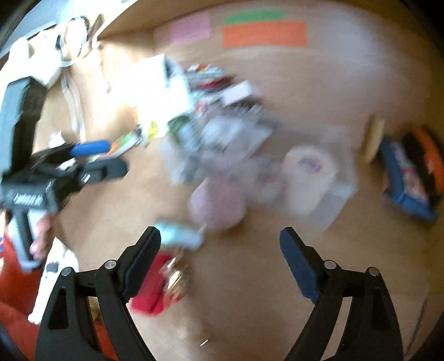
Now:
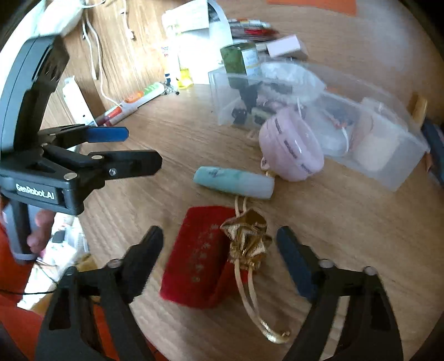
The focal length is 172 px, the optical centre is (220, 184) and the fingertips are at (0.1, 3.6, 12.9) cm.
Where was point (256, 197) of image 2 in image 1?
[188, 248]
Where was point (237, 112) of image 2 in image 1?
[186, 171]
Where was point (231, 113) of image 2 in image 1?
[181, 173]
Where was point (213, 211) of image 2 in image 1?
[159, 257]
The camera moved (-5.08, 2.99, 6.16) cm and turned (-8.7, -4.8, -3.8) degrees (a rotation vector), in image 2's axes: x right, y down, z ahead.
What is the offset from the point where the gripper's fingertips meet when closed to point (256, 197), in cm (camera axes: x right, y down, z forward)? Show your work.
Same point in image 1: (188, 248)
Lens distortion: small
Corrected for the turn = (188, 248) rotated by (8.7, 4.8, 3.8) degrees = (201, 217)
Parallax in x = 201 - 256 = -55 px
Pixels from centre = 201 - 220 = -19 px
Depth = (focal length · move right - pixels from centre · move ahead) / parallax = (172 · (-5.08) - (-19) · 6.16) / (-55) = (-873.76 - (-117.04)) / (-55) = -756.72 / (-55) = 13.8 cm
Right of the camera = (x - centre x) · depth / focal length = (256 - 220) · 13.8 / 172 = 2.9 cm
Down from the camera = (y - centre y) · depth / focal length = (197 - 184) · 13.8 / 172 = 1.0 cm
From the fingertips = (right, down, depth) - fingertips = (2.9, 1.0, 13.8) - (0.1, 3.6, 12.9) = (2.8, -2.6, 0.9) cm
Is that point where the fingertips would close? no
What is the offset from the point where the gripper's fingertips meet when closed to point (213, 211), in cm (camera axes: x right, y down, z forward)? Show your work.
Same point in image 1: (159, 257)
Lens distortion: too large to triangulate
Depth by eye ≈ 12.4 cm
Right of the camera = (x - centre x) · depth / focal length = (213 - 220) · 12.4 / 172 = -0.5 cm
Down from the camera = (y - centre y) · depth / focal length = (211 - 184) · 12.4 / 172 = 1.9 cm
From the fingertips = (right, down, depth) - fingertips = (-0.5, 1.9, 12.4) - (0.1, 3.6, 12.9) = (-0.6, -1.7, -0.5) cm
Is that point where the fingertips would close? maybe
